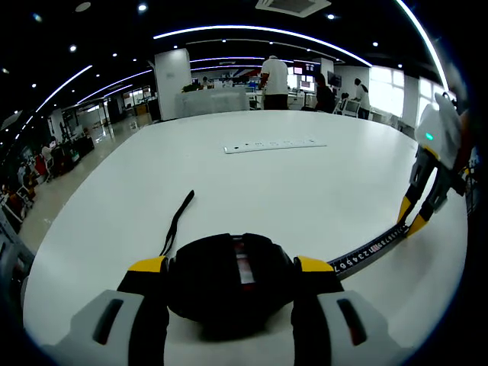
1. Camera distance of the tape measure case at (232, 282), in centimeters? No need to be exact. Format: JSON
{"result_cm": 7}
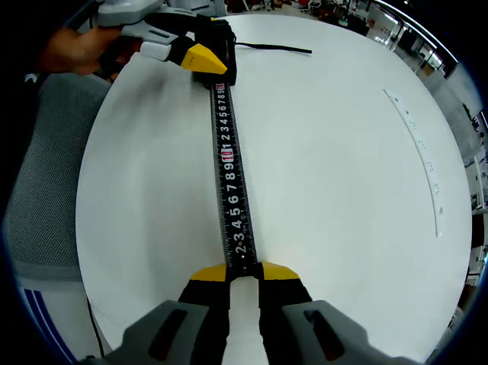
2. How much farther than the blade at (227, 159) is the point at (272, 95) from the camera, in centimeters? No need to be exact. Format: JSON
{"result_cm": 4}
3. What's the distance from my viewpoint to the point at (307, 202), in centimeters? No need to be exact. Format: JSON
{"result_cm": 14}
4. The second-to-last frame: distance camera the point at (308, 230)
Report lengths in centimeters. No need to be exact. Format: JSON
{"result_cm": 18}
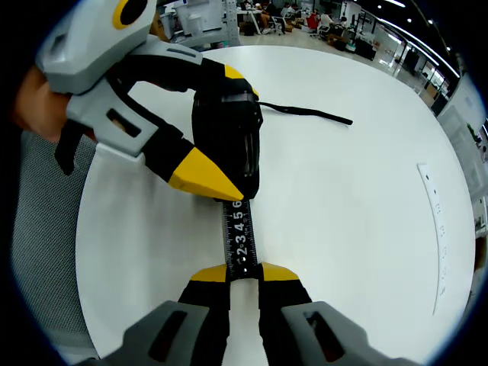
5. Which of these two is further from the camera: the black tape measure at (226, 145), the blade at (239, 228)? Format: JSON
{"result": "blade"}
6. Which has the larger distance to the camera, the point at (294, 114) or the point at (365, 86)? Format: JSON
{"result": "point at (365, 86)"}
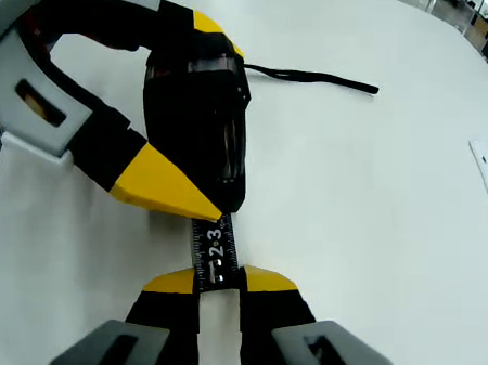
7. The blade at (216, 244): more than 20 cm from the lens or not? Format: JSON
{"result": false}
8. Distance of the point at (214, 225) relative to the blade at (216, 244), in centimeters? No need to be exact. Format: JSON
{"result_cm": 1}
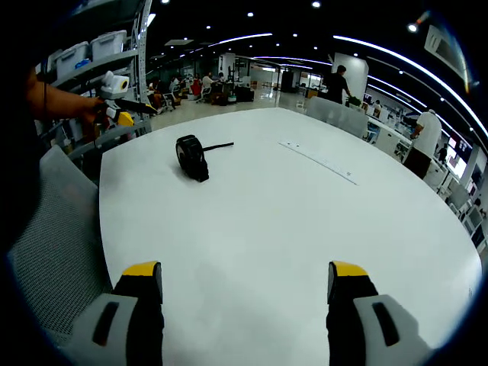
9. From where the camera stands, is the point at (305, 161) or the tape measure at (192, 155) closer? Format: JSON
{"result": "tape measure at (192, 155)"}
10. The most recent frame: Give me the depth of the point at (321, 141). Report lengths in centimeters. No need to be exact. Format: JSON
{"result_cm": 62}
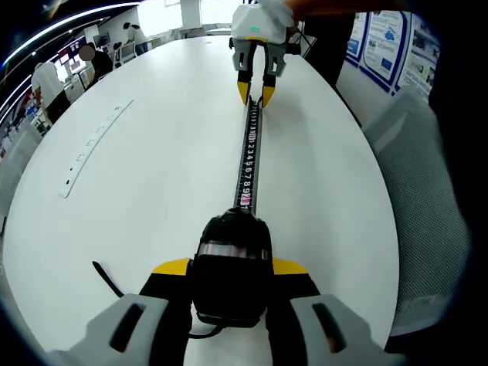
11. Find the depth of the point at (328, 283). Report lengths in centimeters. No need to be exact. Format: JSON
{"result_cm": 14}
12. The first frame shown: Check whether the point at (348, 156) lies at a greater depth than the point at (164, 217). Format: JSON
{"result": true}
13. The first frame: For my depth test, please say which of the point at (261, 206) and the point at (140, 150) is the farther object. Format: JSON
{"result": "point at (140, 150)"}
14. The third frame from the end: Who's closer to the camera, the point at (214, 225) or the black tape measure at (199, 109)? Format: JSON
{"result": "black tape measure at (199, 109)"}
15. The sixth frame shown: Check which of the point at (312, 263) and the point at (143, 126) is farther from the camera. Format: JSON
{"result": "point at (143, 126)"}
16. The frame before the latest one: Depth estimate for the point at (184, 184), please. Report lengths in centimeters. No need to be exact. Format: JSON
{"result_cm": 35}
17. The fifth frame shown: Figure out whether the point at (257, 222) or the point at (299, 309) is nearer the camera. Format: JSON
{"result": "point at (299, 309)"}
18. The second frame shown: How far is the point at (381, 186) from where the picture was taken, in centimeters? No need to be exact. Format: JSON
{"result_cm": 14}
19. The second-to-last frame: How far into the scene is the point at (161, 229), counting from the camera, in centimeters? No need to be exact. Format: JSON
{"result_cm": 25}
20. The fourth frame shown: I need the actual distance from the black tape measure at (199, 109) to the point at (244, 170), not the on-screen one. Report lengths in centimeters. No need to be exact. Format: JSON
{"result_cm": 4}
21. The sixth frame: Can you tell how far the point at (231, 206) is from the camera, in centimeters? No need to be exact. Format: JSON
{"result_cm": 18}
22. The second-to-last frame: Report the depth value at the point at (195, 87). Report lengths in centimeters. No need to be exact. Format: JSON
{"result_cm": 424}
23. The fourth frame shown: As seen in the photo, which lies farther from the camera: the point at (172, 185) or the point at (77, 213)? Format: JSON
{"result": "point at (77, 213)"}
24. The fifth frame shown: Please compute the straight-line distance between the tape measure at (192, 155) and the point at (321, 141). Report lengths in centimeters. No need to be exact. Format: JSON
{"result_cm": 54}
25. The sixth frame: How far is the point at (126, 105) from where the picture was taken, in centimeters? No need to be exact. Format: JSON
{"result_cm": 30}
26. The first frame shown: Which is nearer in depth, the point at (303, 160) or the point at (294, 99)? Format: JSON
{"result": "point at (303, 160)"}
